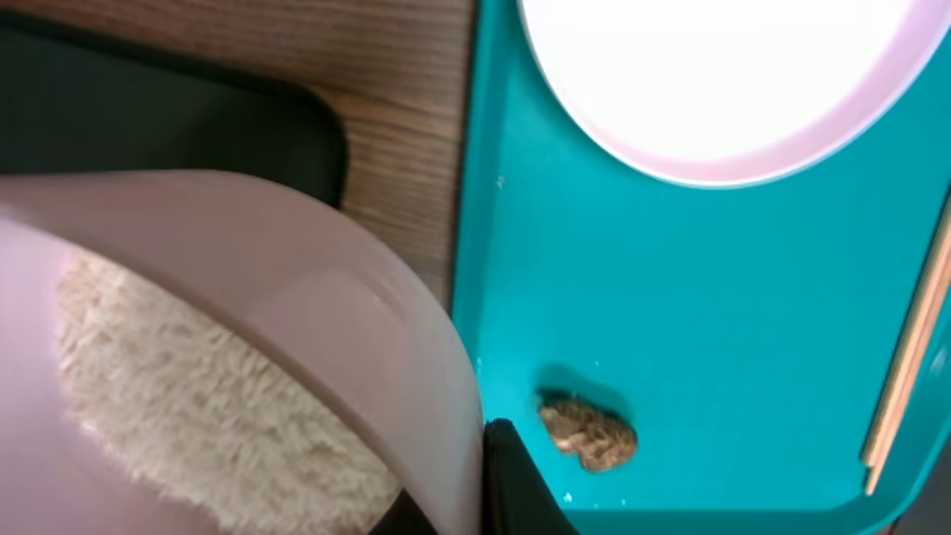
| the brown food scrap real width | 26 mm |
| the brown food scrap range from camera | 250 mm |
